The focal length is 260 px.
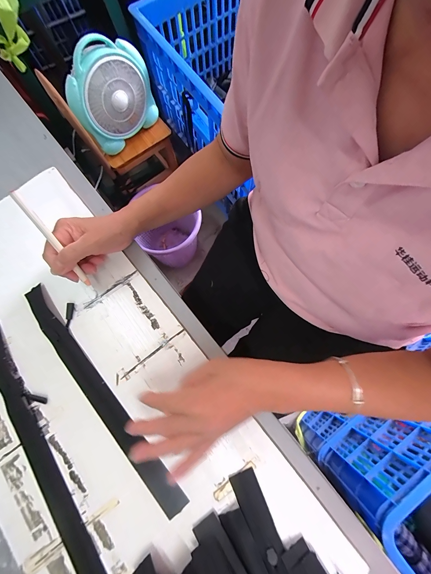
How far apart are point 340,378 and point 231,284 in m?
0.30

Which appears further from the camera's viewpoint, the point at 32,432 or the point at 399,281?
the point at 32,432

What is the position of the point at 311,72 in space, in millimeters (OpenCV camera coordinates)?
(76, -170, 204)

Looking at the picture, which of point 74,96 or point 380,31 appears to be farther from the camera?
point 74,96

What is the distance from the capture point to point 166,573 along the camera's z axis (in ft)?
0.93

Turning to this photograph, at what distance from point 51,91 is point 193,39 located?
61.7cm

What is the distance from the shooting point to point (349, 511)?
0.37 meters

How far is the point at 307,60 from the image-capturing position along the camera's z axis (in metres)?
0.20

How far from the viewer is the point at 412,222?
0.662 feet

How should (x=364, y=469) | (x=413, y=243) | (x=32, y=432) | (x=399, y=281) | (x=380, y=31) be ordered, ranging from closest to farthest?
(x=380, y=31) → (x=413, y=243) → (x=399, y=281) → (x=32, y=432) → (x=364, y=469)

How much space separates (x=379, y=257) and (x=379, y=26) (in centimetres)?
16.1

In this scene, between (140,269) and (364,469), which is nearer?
(140,269)

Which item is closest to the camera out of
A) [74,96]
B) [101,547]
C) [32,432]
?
[101,547]

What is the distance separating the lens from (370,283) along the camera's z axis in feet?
0.85

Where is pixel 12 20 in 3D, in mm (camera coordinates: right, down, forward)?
(-463, -608, 574)

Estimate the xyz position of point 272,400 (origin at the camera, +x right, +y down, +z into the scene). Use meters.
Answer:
(0.057, 0.113, 0.262)

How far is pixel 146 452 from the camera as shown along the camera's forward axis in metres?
0.27

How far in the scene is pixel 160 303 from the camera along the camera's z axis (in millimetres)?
371

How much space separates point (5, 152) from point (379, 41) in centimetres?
81.8

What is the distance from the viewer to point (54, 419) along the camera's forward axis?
1.106 feet

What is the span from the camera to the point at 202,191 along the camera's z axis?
0.41 meters

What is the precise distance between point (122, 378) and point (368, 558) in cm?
39.0

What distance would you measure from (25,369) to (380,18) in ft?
1.61
